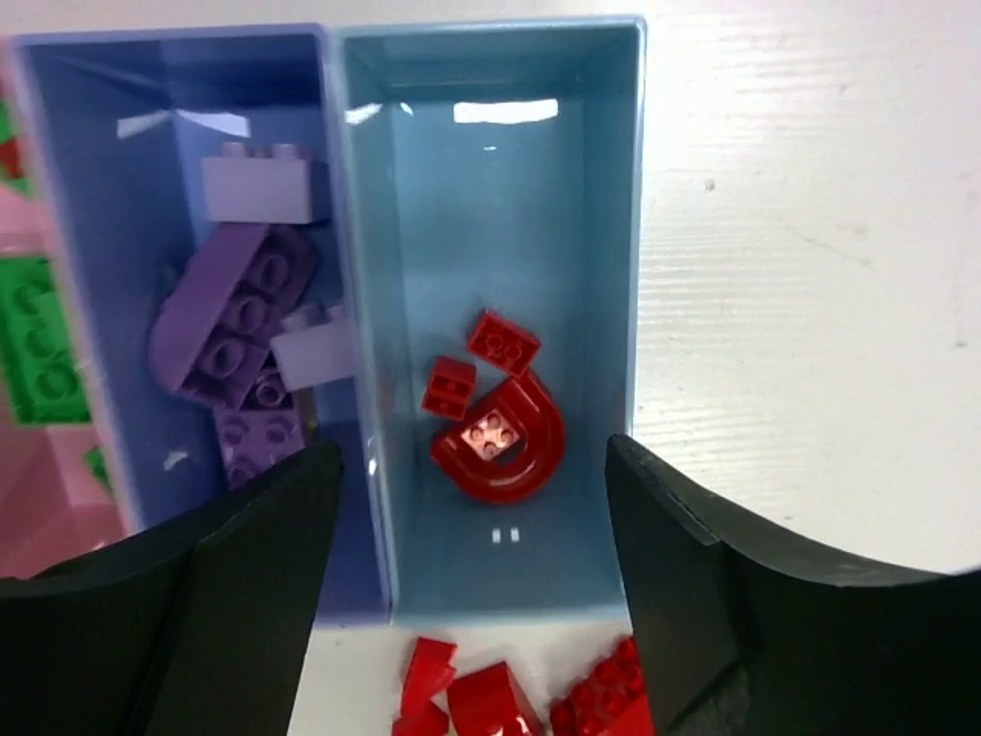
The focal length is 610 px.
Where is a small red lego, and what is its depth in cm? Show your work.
Location: (498, 341)
Edge pixels: (475, 328), (532, 360)
Apparent size = √((532 − 475)² + (360 − 328)²) = 65 px
True size ≈ 2.4 cm
Distance from the camera = focal length × true size ÷ apparent size = 610 × 2.4 ÷ 65 = 22.5 cm
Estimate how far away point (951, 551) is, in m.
0.271
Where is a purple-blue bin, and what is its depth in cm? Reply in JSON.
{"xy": [127, 108], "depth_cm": 17.9}
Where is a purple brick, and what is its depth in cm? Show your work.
Location: (250, 272)
Edge pixels: (180, 395), (272, 225)
Apparent size = √((272 − 180)² + (395 − 225)²) = 193 px
True size ≈ 6.0 cm
Distance from the camera = focal length × true size ÷ apparent size = 610 × 6.0 ÷ 193 = 19.0 cm
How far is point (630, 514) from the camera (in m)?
0.122
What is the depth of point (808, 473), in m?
0.257
